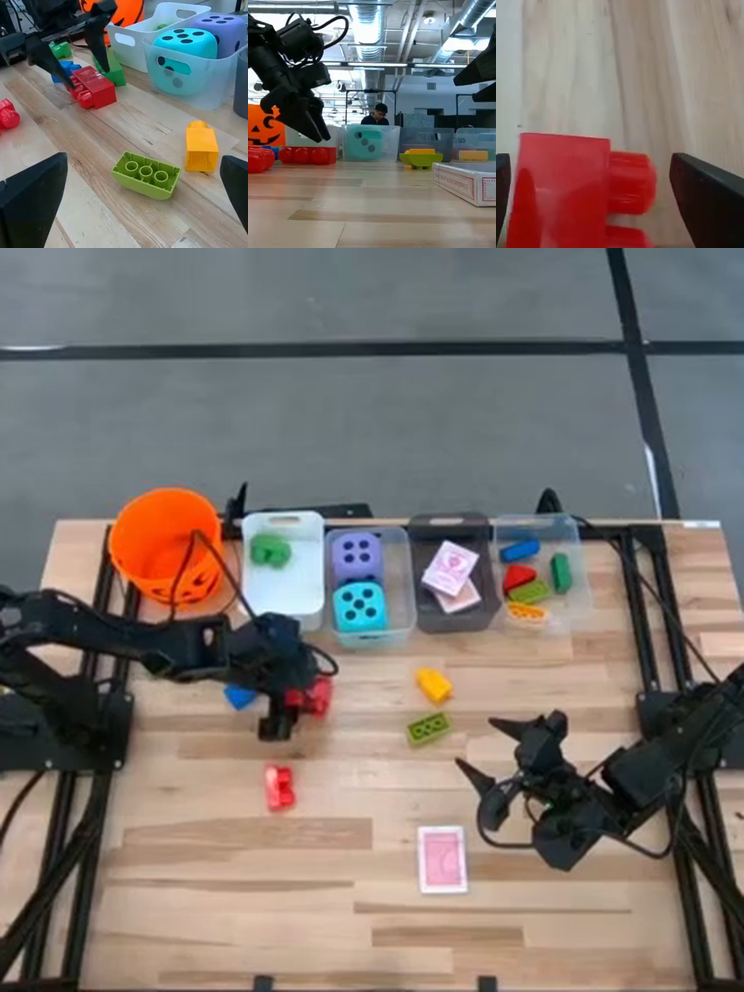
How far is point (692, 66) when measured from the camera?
173mm

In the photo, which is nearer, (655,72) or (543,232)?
(543,232)

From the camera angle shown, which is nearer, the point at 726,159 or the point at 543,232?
the point at 543,232

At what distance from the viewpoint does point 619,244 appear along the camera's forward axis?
0.121 meters

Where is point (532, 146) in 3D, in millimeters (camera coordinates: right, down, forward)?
(-36, 9, 120)

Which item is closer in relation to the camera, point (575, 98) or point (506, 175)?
point (506, 175)

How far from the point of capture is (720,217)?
85 millimetres

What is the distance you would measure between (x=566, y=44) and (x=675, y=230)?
0.113 m

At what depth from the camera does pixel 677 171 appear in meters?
0.107

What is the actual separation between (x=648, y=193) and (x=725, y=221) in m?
0.049

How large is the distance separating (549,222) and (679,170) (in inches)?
2.02

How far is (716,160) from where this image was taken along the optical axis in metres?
0.159

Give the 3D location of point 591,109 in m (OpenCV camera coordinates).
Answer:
(-0.016, -0.008, 0.161)

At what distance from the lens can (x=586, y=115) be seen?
160 mm

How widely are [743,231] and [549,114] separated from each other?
110 mm

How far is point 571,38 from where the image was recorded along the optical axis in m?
0.172

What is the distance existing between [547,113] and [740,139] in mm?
99

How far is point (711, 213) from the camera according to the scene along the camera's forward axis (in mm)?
89

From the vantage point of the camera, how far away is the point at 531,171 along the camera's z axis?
0.382 feet

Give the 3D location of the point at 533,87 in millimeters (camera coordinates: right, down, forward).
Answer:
(-48, -20, 162)

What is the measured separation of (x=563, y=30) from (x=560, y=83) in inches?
1.34
